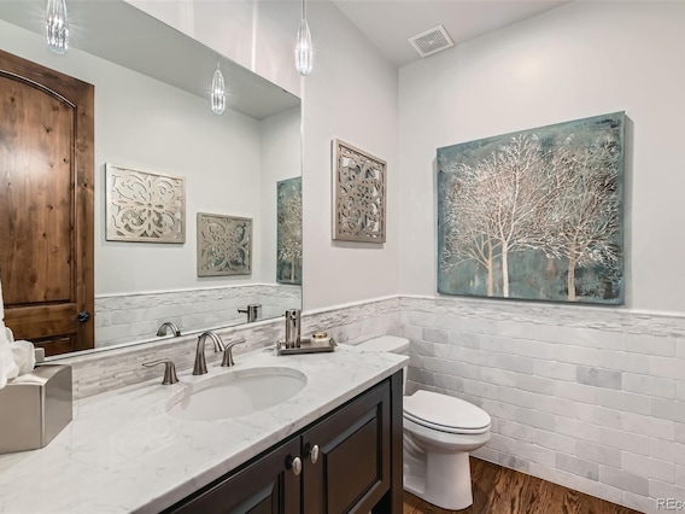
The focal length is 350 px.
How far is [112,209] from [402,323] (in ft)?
6.30

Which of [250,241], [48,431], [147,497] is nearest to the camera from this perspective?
[147,497]

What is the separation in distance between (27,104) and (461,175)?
2.05 metres

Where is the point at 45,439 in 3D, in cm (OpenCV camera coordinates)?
(-64, 39, 76)

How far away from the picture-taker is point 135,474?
66 cm

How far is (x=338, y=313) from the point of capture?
1955mm

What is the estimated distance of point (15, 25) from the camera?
3.05 ft

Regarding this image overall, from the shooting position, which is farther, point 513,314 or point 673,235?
point 513,314

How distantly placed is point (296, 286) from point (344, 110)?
1078 mm

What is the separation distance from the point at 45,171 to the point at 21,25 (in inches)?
15.2

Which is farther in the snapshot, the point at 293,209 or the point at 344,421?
the point at 293,209

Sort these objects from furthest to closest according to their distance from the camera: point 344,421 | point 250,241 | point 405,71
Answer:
point 405,71, point 250,241, point 344,421

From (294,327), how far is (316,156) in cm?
90

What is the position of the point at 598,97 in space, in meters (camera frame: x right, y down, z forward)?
(1.36, -0.84, 1.80)

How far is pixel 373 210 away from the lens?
2239 mm

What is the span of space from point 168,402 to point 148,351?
0.24 metres

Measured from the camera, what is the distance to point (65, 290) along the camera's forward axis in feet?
3.32

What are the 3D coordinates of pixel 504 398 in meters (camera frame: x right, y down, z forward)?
(0.99, 0.86, 2.08)

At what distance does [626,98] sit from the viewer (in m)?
1.73

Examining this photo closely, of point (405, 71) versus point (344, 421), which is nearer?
point (344, 421)

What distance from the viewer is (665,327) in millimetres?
1640

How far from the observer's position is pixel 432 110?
2360mm

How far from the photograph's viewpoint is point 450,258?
2253 millimetres
